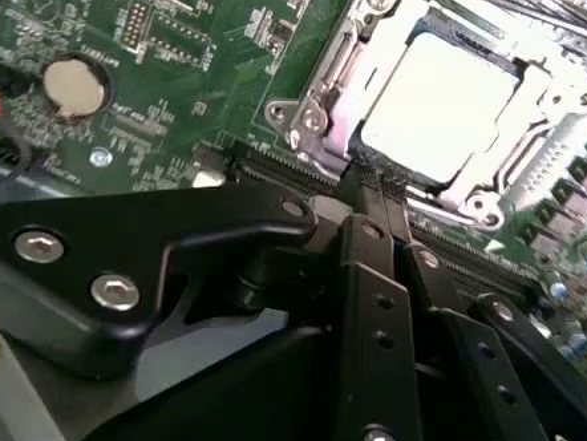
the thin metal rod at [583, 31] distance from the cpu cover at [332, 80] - 8.4 cm
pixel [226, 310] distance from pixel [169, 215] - 2.5 cm
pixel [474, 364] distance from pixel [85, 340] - 5.9 cm
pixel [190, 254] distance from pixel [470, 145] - 12.7 cm
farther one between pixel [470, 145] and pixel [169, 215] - Pixel [470, 145]
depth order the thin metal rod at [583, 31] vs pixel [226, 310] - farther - The thin metal rod at [583, 31]
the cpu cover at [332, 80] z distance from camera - 17.7 cm
